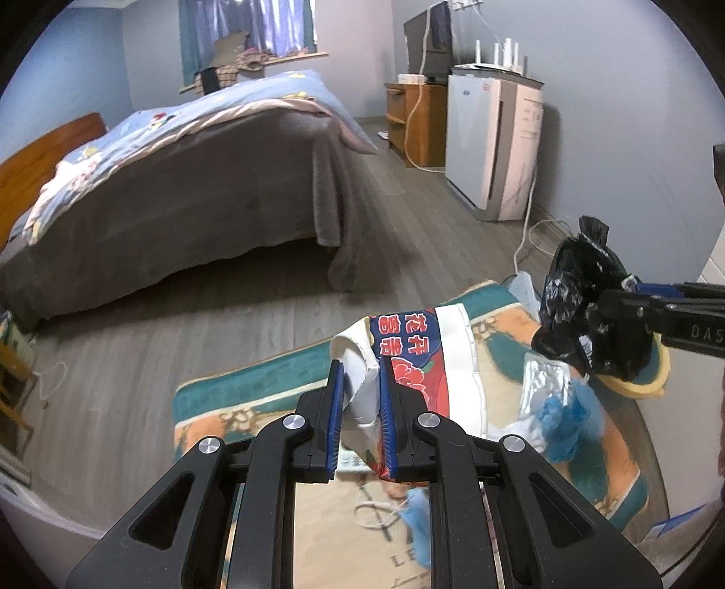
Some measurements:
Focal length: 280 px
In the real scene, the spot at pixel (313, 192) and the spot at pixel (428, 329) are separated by 52 centimeters, point to point.
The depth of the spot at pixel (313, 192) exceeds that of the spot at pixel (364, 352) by 47 centimeters.
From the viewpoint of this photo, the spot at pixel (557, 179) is 78 centimeters away.
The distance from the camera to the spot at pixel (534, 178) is 83 centimeters.
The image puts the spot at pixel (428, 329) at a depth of 14 centimeters.
